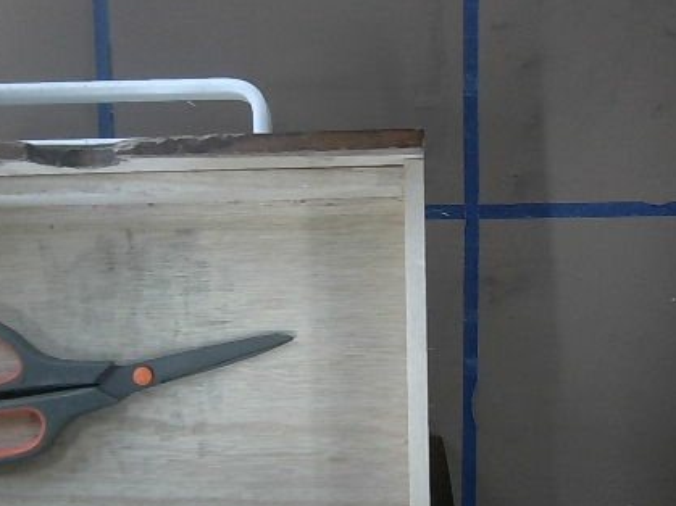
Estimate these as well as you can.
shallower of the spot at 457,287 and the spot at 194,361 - The spot at 194,361
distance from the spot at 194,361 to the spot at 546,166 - 26 cm
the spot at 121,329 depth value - 40 cm
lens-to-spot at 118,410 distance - 40 cm
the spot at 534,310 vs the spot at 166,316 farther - The spot at 534,310
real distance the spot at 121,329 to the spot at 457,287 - 22 cm
